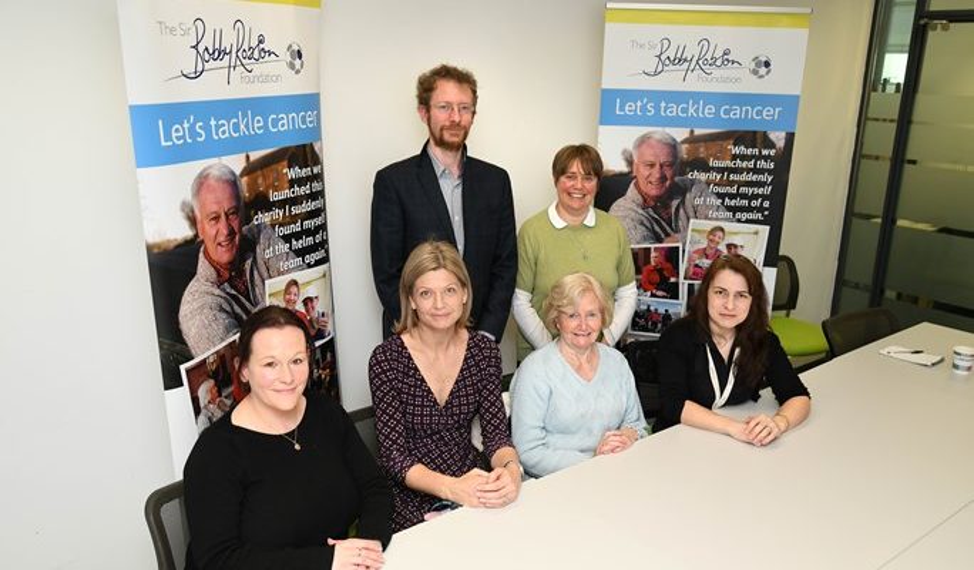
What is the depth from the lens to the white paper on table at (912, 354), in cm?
336.1
